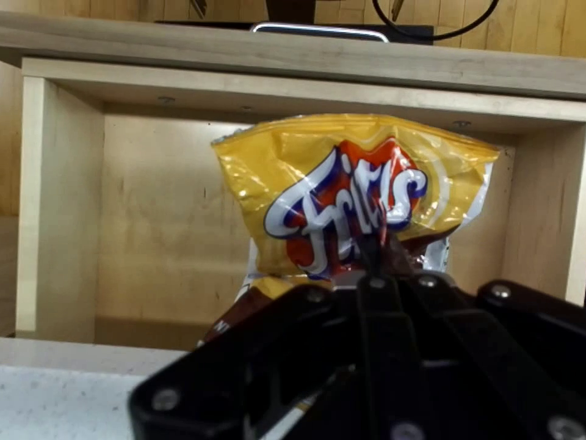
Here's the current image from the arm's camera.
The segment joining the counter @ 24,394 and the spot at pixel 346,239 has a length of 0.185m.
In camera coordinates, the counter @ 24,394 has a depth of 0.226m.
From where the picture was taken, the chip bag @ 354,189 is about 0.159m away.
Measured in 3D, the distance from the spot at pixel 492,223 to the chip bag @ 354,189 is 0.261m.
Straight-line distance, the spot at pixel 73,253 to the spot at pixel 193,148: 0.125m.
